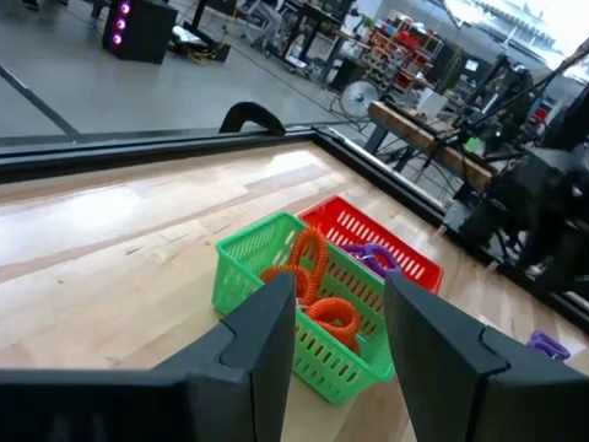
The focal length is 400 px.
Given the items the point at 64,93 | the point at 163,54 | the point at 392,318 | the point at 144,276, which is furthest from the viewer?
the point at 163,54

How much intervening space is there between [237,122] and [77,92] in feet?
6.583

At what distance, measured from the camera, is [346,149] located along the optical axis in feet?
2.778

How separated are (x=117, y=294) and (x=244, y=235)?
0.329 feet

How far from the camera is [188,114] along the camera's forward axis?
107.89 inches

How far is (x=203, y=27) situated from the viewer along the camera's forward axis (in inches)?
153.96

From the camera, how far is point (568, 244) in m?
0.347

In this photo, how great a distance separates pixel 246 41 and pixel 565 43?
3041 mm

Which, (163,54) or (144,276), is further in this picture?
(163,54)

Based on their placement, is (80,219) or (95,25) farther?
(95,25)

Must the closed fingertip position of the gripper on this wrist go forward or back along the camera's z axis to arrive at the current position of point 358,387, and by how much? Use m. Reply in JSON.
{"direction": "forward", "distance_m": 0.156}

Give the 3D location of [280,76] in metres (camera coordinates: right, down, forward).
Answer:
(-0.146, -1.528, 4.233)

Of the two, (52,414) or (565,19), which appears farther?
(565,19)

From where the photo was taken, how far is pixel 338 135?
0.873 meters

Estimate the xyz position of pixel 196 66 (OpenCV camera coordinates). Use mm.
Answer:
(-899, -1424, 3721)

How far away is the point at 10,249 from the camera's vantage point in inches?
10.82

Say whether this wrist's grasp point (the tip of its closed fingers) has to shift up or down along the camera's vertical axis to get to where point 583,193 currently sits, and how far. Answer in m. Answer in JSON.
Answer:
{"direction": "up", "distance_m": 0.044}

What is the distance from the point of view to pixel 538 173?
35.3cm

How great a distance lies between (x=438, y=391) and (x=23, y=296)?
265mm

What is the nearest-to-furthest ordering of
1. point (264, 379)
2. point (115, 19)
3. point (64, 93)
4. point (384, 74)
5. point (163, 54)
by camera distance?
point (264, 379) → point (64, 93) → point (115, 19) → point (163, 54) → point (384, 74)

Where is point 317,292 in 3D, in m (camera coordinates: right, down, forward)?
(0.021, 0.065, 0.361)

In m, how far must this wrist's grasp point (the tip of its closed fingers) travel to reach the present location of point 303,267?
0.251

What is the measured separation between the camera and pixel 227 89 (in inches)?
141.63

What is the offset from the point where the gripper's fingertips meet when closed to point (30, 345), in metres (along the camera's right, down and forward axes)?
(-0.164, 0.050, 0.120)

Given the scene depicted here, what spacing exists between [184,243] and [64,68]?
2644 mm

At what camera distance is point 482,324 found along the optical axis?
0.074 meters

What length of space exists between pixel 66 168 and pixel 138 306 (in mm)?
166
